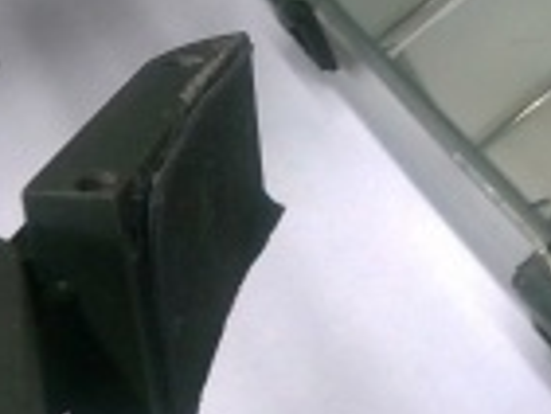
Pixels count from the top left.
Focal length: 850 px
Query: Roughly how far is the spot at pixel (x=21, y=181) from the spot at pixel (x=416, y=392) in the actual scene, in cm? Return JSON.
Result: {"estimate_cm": 14.9}
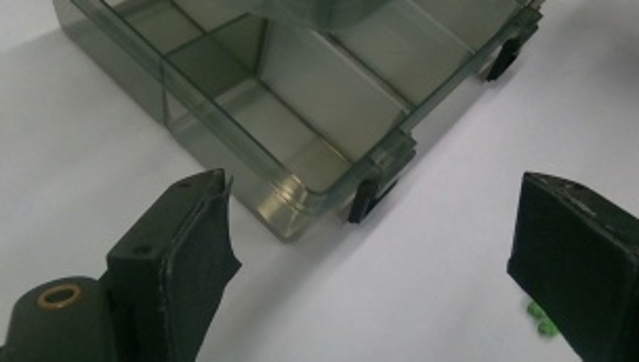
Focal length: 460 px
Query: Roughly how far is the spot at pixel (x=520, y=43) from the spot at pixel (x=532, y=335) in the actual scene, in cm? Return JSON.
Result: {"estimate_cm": 13.1}
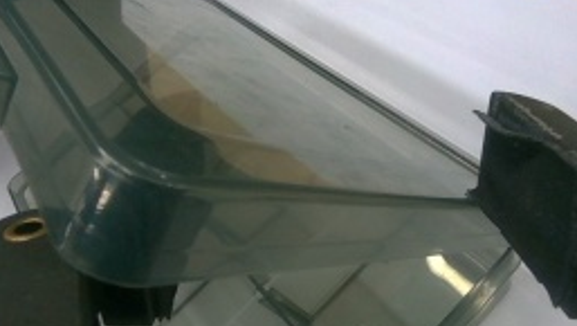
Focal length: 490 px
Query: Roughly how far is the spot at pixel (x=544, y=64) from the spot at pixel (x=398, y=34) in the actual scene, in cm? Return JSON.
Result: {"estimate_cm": 7.5}
